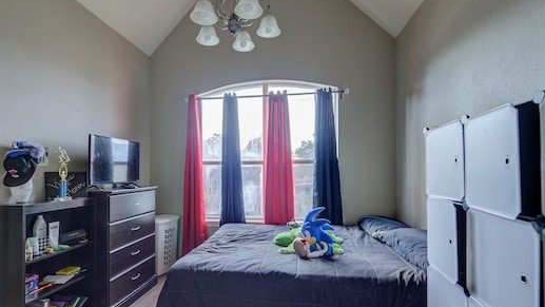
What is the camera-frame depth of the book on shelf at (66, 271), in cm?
226.2
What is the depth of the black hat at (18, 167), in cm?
185.5
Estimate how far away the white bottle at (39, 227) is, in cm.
200.6
